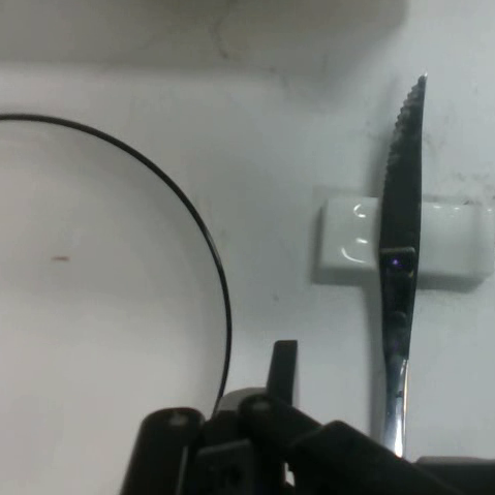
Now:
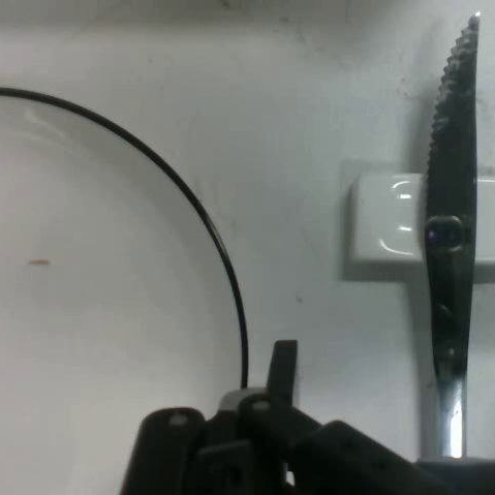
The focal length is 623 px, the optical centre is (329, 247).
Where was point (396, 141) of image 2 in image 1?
[359, 171]
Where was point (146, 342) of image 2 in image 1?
[145, 329]
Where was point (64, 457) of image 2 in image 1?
[71, 423]
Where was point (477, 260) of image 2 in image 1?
[420, 270]
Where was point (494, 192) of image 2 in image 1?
[437, 216]
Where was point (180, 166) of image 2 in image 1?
[180, 185]
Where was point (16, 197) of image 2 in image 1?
[41, 205]
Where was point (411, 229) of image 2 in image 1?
[368, 242]
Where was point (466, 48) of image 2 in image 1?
[415, 101]
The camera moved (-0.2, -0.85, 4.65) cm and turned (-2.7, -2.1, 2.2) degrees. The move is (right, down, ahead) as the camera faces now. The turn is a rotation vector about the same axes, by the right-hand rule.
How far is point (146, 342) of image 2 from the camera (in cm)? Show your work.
Same point in image 1: (145, 329)
Lens distortion: small
With the camera's turn undone = (145, 329) rotated by (2.7, 2.1, -2.2) degrees = (173, 305)
Shift in y = 305 - 342 = -37 px
Pixels from centre = 305 - 247 = 58 px
Depth = (focal length * move down - pixels from centre * move ahead) / shift = (623 * (-0.85) - 58 * 4.65) / (-37) = (-529.55 - 269.7) / (-37) = -799.25 / (-37) = 21.6 cm
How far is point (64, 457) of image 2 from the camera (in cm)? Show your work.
Same point in image 1: (71, 423)
Lens distortion: small
With the camera's turn undone = (71, 423) rotated by (2.7, 2.1, -2.2) degrees = (106, 399)
Shift in y = 399 - 457 = -58 px
Pixels from centre = 399 - 247 = 152 px
Depth = (focal length * move down - pixels from centre * move ahead) / shift = (623 * (-0.85) - 152 * 4.65) / (-58) = (-529.55 - 706.8) / (-58) = -1236.35 / (-58) = 21.3 cm
